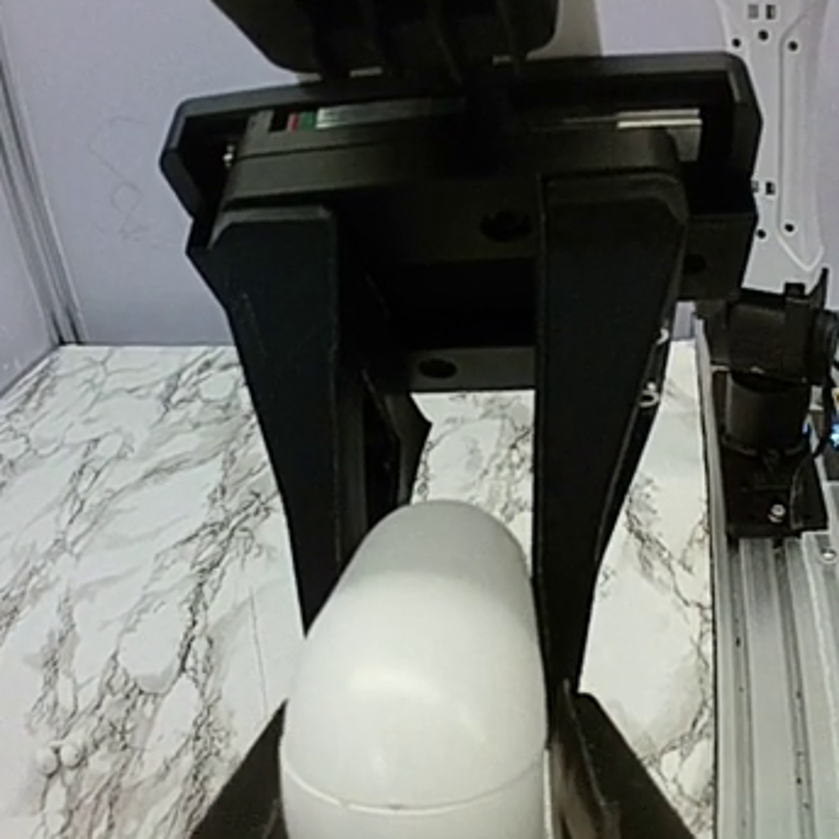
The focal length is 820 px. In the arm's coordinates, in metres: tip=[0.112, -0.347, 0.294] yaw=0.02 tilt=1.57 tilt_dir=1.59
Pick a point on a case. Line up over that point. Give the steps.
Case: pixel (413, 681)
Spot straight below the gripper: (440, 731)
Offset right in the image ~ 0.000 m
Offset up in the image ~ -0.010 m, ignoring height (the point only appears above the landing spot because of the viewpoint)
Image right, in the arm's axes = (cos(yaw), sin(yaw)) = (cos(0.02), sin(0.02)) = (1.000, 0.020)
Image up, in the arm's axes = (-sin(yaw), cos(yaw)) = (-0.020, 1.000)
Move = offset right * image right + offset up * image up = 0.000 * (1.000, 0.020) + (-0.010) * (-0.020, 1.000) = (0.000, -0.010) m
New position = tip + move = (0.112, -0.347) + (0.000, -0.010) = (0.112, -0.357) m
Distance to move = sqrt(0.000**2 + (-0.010)**2) = 0.010 m
Lined up before moving (within 0.02 m)? 0.010 < 0.02, so yes
